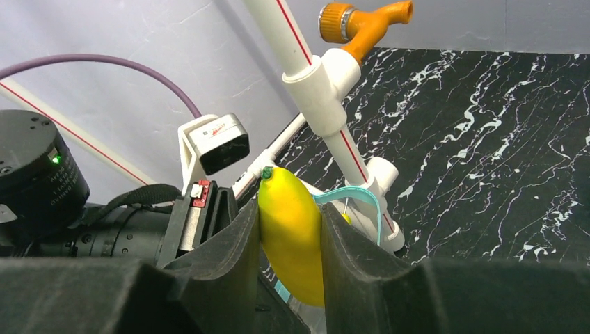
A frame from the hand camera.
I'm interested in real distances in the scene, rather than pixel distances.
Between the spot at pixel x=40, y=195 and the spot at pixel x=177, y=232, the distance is 10.0 centimetres.
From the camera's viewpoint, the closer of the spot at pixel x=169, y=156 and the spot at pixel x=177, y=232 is the spot at pixel x=177, y=232.
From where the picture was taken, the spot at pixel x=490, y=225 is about 40.3 centimetres away.
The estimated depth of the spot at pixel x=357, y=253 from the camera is 8.6 centimetres.
